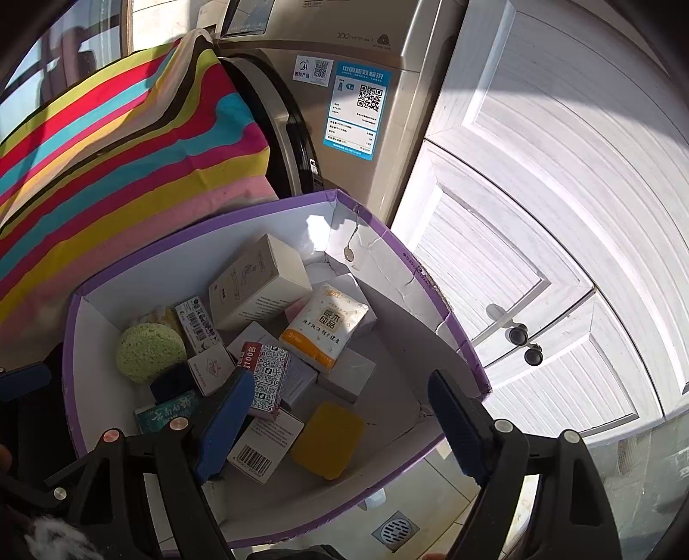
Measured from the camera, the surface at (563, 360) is 24 cm away.
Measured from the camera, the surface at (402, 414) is 25 cm away.
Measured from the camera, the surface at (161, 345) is 20 cm away.
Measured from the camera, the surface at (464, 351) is 18 cm away.
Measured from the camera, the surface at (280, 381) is 20 cm away.
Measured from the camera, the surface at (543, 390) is 29 cm away.
